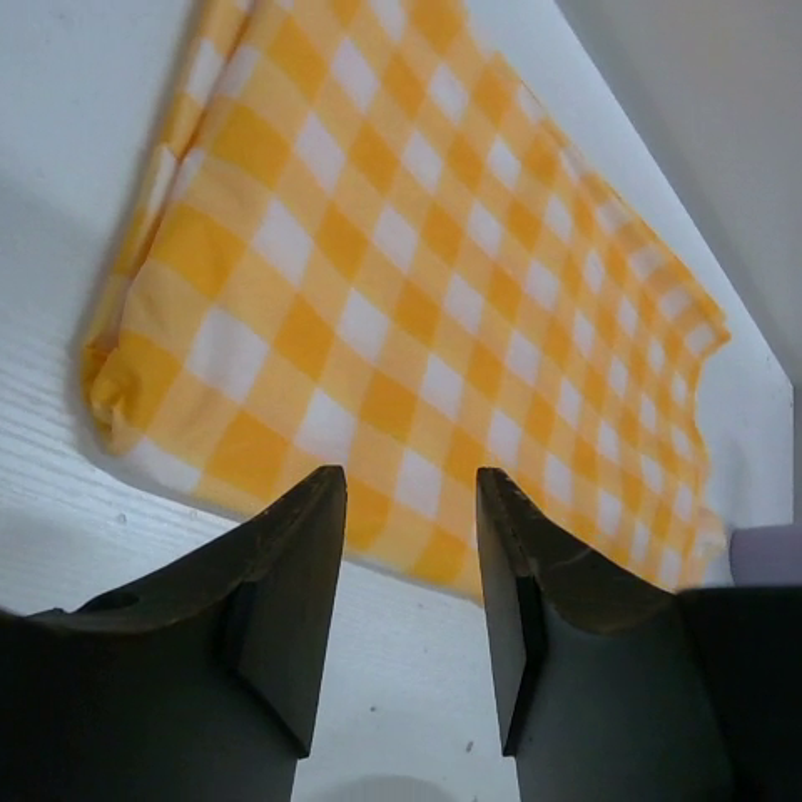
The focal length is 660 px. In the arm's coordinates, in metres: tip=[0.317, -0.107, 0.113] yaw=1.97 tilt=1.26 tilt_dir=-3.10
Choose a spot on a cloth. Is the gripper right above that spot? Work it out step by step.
Cloth: at (376, 274)
Spot straight below the gripper: (203, 503)
Gap right in the image ≈ 0.070 m
Gap up in the image ≈ 0.103 m
Image right, in the arm's axes = (cos(yaw), sin(yaw)) = (cos(1.97), sin(1.97)) = (-0.389, 0.921)
Image up, in the arm's axes = (-sin(yaw), cos(yaw)) = (-0.921, -0.389)
Move = gap right × image right + gap up × image up = 0.070 × (-0.389, 0.921) + 0.103 × (-0.921, -0.389) = (-0.122, 0.024) m
Target = tip + move = (0.317, -0.107) + (-0.122, 0.024) = (0.195, -0.083) m
Distance to move = √((-0.122)² + 0.024²) = 0.124 m
Lined up (within 0.02 m)? 0.124 ≥ 0.02, so no
